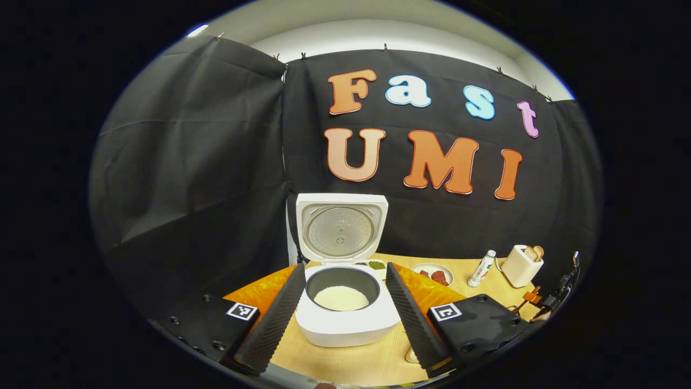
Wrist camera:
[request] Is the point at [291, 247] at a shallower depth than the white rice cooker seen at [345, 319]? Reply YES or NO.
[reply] NO
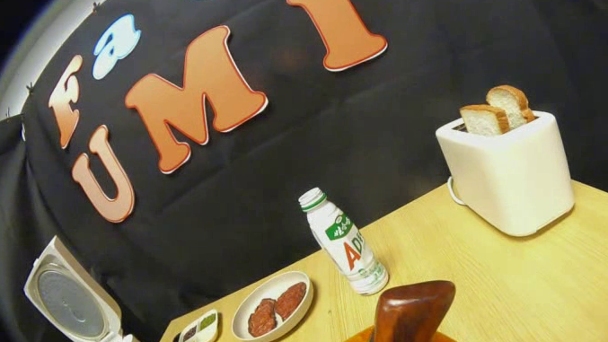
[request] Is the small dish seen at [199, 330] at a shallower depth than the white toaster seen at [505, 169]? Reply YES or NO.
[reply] NO
